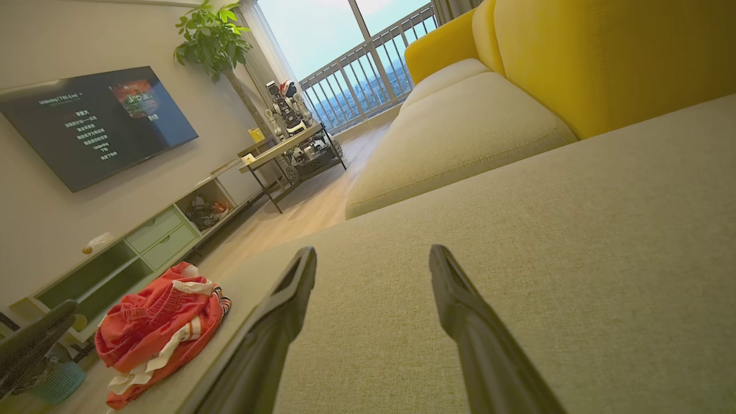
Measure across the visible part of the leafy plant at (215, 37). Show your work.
True size: about 78.0 cm
Edge pixels: (177, 62), (236, 24)
Size in the image = sqrt((236 - 177)^2 + (62 - 24)^2) = 70 px
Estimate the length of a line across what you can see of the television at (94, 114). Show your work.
True size: about 79.1 cm
Edge pixels: (77, 76), (120, 171)
Size in the image = sqrt((120 - 77)^2 + (171 - 76)^2) = 104 px
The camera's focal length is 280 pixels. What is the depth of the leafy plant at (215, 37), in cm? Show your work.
Depth = focal length * true size / size in the image = 280 * 78.0 / 70 = 312.0 cm
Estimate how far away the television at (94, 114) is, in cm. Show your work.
Depth = focal length * true size / size in the image = 280 * 79.1 / 104 = 213.0 cm
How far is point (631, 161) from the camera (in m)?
0.299
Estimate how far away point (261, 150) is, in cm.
329.1
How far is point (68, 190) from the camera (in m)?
1.903
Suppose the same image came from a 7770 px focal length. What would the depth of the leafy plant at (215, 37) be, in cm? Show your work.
Depth = focal length * true size / size in the image = 7770 * 78.0 / 70 = 8658.0 cm
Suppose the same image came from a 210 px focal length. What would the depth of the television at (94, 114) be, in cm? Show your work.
Depth = focal length * true size / size in the image = 210 * 79.1 / 104 = 159.7 cm
